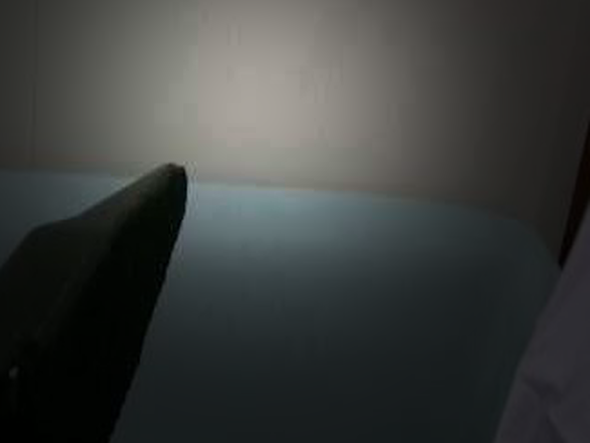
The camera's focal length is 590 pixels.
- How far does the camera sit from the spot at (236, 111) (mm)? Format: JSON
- {"answer_mm": 752}
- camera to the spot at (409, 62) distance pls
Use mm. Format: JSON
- {"answer_mm": 797}
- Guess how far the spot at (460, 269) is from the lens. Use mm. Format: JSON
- {"answer_mm": 755}
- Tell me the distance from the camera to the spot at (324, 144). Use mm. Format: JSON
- {"answer_mm": 795}
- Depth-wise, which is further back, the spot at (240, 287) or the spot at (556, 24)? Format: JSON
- {"answer": "spot at (556, 24)"}
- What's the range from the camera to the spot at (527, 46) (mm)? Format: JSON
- {"answer_mm": 843}
